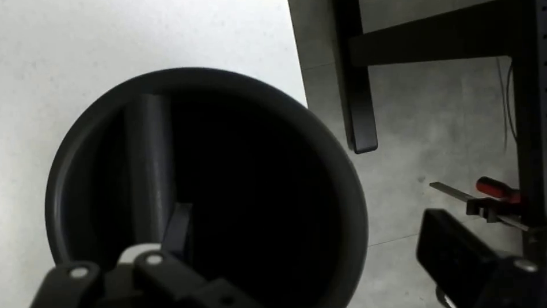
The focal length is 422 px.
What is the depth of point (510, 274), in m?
0.11
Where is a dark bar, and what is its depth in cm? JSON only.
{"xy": [150, 167], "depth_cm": 22.7}
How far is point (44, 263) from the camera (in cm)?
39.2
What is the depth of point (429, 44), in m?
0.78
